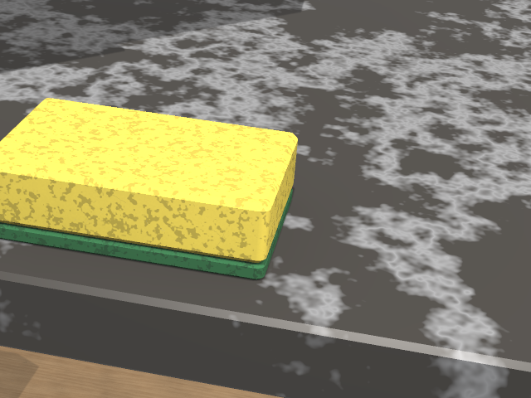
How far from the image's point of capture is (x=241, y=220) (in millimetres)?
347

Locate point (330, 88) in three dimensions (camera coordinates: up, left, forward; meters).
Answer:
(0.055, -0.032, 0.528)

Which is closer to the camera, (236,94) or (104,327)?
(104,327)

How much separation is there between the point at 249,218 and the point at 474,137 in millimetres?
176

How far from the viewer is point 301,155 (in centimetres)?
45.2

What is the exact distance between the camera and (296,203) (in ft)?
1.348

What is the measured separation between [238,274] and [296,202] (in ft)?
0.210

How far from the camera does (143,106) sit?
487mm

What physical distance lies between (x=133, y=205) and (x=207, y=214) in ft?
0.082

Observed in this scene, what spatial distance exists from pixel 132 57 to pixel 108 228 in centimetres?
20.6

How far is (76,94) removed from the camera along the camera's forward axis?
49.4 cm

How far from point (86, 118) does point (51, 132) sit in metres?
0.019

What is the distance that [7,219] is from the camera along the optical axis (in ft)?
1.190

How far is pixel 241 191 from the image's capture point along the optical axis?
352mm

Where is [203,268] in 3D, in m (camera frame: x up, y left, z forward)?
(-0.023, 0.021, 0.357)

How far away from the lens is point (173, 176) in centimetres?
35.8

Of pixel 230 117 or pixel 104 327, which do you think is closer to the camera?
pixel 104 327

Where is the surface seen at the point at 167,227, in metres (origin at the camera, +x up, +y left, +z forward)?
(-0.010, 0.033, 0.353)

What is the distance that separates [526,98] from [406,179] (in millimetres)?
131

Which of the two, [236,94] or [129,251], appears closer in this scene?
[129,251]

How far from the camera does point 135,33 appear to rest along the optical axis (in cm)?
58.0
